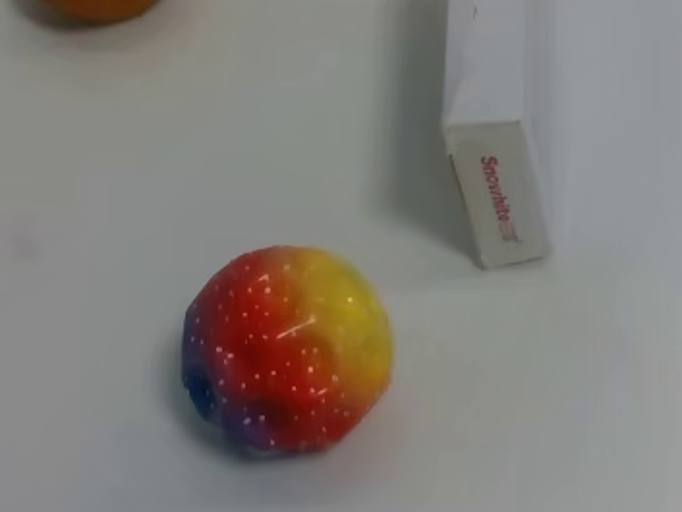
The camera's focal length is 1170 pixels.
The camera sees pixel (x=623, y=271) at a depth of 43 cm.
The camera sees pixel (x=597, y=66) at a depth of 50 cm.
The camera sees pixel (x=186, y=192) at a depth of 46 cm.
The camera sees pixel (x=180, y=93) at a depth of 50 cm.
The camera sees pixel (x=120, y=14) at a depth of 52 cm.
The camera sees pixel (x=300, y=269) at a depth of 37 cm.
